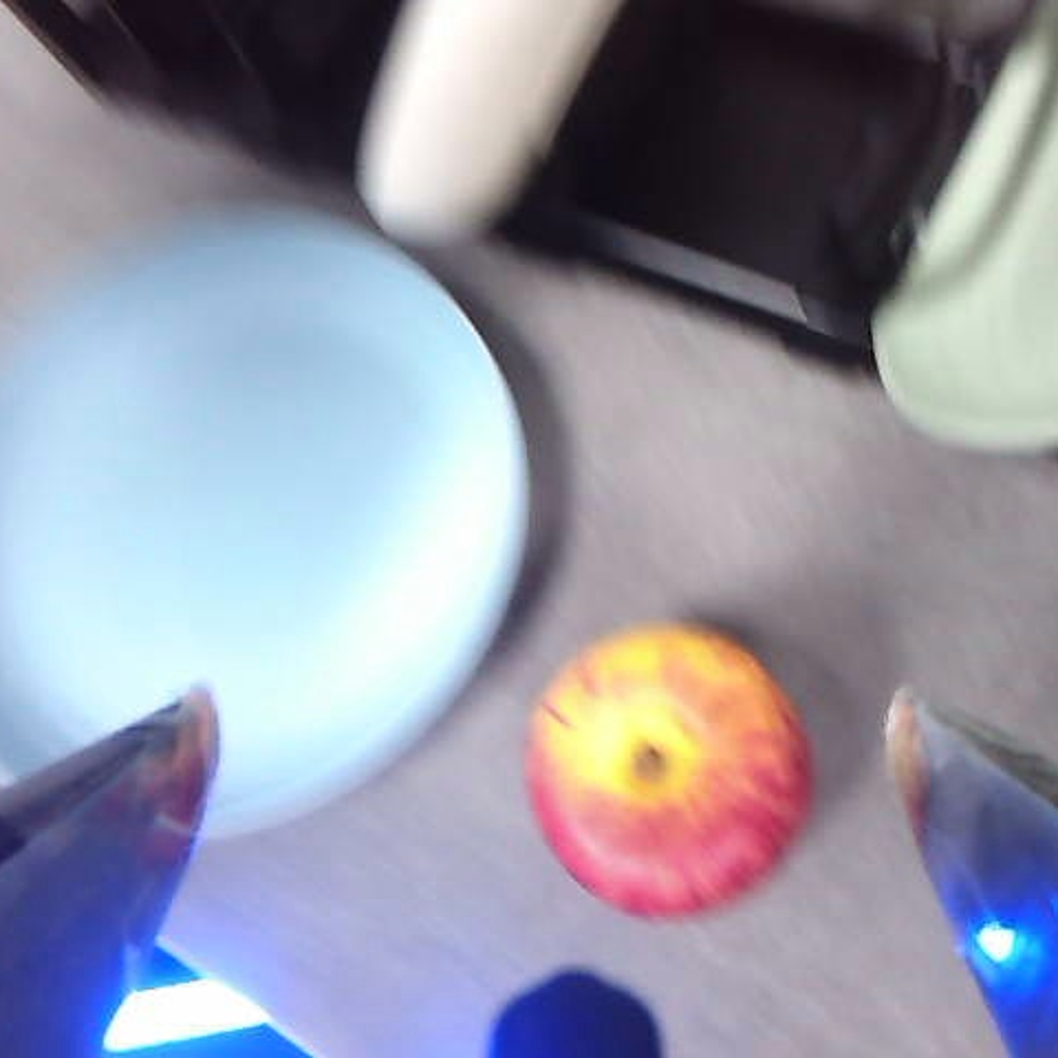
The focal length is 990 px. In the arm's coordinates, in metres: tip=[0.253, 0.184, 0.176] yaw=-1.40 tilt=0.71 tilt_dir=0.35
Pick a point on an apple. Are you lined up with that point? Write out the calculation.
Apple: pixel (673, 763)
Where the gripper would land if lowered straight down: (622, 779)
Offset right in the picture ≈ 0.012 m
Offset up in the picture ≈ 0.004 m
Picture right, in the arm's axes = (cos(yaw), sin(yaw)) = (cos(-1.40), sin(-1.40)) = (0.170, -0.985)
Picture up, in the arm's axes = (-sin(yaw), cos(yaw)) = (0.985, 0.170)
Move = offset right × picture right + offset up × picture up = 0.012 × (0.170, -0.985) + 0.004 × (0.985, 0.170) = (0.006, -0.011) m
New position = tip + move = (0.253, 0.184) + (0.006, -0.011) = (0.259, 0.173) m
Distance to move = √(0.006² + (-0.011)²) = 0.013 m
Lined up (within 0.02 m)? 0.013 < 0.02, so yes
